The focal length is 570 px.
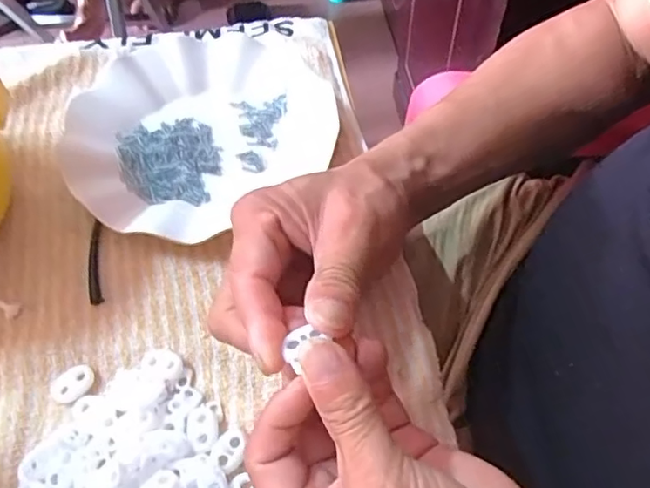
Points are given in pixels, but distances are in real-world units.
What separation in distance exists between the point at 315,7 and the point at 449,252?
124.2 cm

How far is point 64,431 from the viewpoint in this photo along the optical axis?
11.34 inches

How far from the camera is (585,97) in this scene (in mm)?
359

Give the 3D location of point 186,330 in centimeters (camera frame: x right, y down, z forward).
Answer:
(-7.9, 5.0, 32.4)

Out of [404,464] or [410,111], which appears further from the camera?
[410,111]

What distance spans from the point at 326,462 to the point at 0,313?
0.212 m

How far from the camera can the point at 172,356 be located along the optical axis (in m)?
0.307

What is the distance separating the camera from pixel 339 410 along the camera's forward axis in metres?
0.213

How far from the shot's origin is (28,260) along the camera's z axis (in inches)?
13.90

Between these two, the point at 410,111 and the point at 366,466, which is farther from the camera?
the point at 410,111

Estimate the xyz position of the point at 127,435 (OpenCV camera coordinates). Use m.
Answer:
(-0.098, 0.095, 0.281)

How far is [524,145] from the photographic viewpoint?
35.0 centimetres

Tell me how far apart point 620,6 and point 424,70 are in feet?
2.189

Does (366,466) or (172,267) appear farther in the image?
(172,267)

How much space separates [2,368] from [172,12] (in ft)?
3.956

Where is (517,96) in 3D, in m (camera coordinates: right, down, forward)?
(0.118, -0.090, 0.348)

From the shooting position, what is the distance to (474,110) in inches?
13.15

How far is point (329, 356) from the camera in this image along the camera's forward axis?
21.8 centimetres

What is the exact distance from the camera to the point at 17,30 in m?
1.206

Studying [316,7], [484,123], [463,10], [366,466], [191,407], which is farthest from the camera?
[316,7]

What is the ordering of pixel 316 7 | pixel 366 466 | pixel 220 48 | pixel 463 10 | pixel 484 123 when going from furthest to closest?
pixel 316 7 → pixel 463 10 → pixel 220 48 → pixel 484 123 → pixel 366 466

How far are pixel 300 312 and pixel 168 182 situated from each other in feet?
0.562

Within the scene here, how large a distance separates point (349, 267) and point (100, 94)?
0.851 ft
